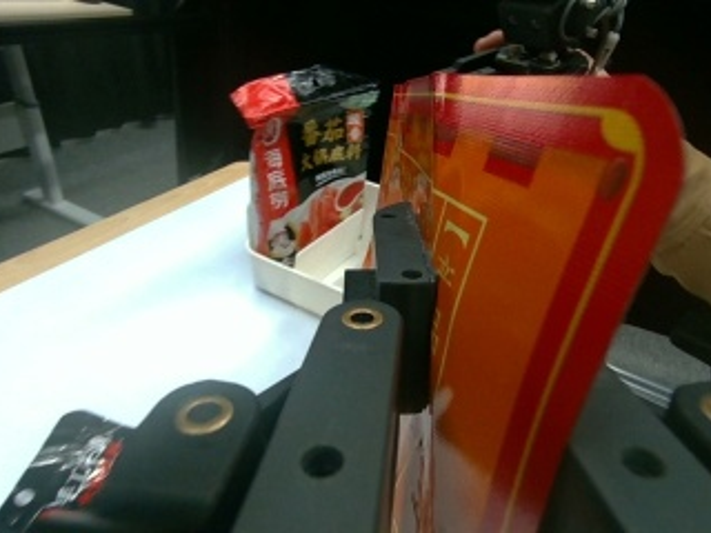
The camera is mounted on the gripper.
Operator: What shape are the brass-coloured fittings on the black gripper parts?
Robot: They are round rings.
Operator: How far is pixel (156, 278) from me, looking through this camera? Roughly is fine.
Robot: roughly 51 cm
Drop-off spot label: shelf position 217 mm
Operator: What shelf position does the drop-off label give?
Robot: 217 mm
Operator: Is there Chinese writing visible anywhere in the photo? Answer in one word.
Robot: Yes
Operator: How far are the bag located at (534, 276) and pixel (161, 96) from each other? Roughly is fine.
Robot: roughly 297 cm
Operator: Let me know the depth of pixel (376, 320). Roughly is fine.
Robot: roughly 8 cm
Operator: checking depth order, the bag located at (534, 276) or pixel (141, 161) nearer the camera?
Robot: the bag located at (534, 276)
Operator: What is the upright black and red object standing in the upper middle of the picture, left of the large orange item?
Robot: A packaged food bag
